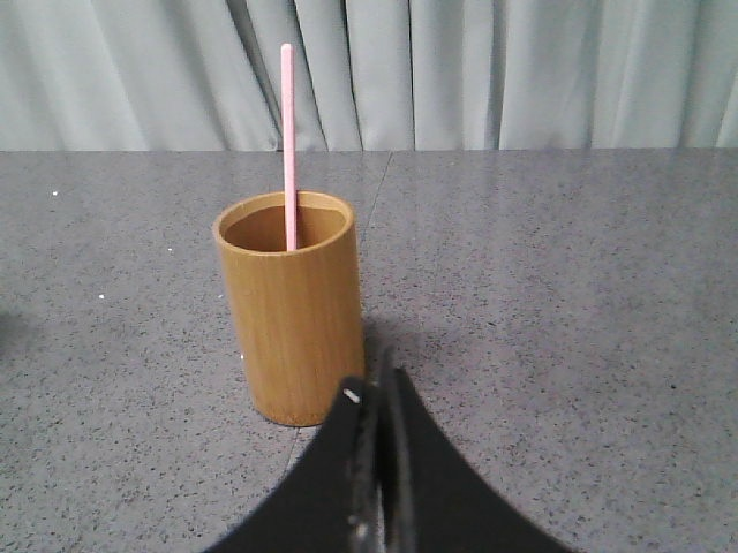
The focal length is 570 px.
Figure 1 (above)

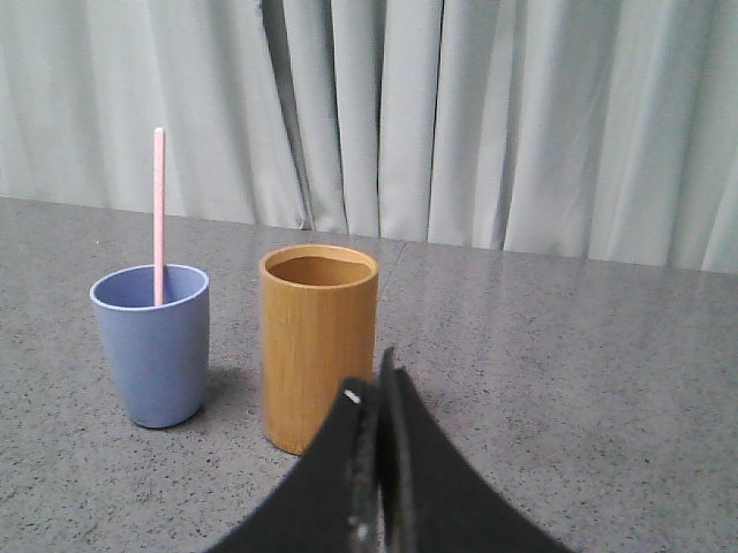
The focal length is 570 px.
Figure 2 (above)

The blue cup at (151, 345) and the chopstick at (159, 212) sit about 10.9 centimeters from each other.
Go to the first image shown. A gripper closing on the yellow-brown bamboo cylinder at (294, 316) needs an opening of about 7.6 centimeters.
